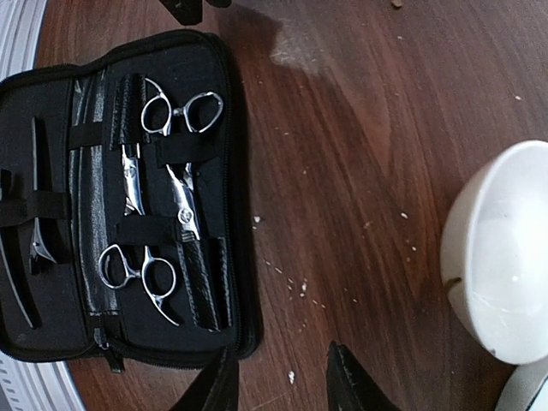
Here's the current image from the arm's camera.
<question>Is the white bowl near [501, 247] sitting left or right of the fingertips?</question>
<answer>Right.</answer>
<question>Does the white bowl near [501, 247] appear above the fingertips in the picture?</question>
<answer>Yes.</answer>
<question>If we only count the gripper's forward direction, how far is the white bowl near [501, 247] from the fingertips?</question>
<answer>6.8 cm.</answer>
